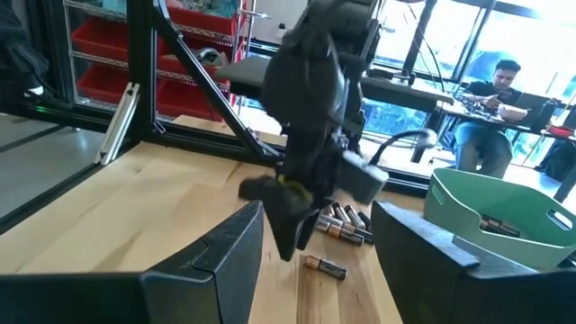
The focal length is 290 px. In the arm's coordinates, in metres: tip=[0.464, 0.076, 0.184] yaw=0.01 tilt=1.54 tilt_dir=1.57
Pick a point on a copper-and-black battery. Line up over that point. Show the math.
Copper-and-black battery: pixel (325, 265)
Going straight down, the gripper lands: below the image
Error right in the image ≈ 0.064 m
Error up in the image ≈ 0.174 m
Image right, in the arm's axes = (cos(yaw), sin(yaw)) = (cos(0.01), sin(0.01)) = (1.000, 0.010)
Image up, in the arm's axes = (-sin(yaw), cos(yaw)) = (-0.010, 1.000)
Move = error right × image right + error up × image up = 0.064 × (1.000, 0.010) + 0.174 × (-0.010, 1.000) = (0.062, 0.175) m
Goal = tip + move = (0.464, 0.076) + (0.062, 0.175) = (0.526, 0.251) m
Length of the move = √(0.062² + 0.175²) = 0.186 m
Lined up before moving (within 0.02 m)? 0.186 ≥ 0.02, so no
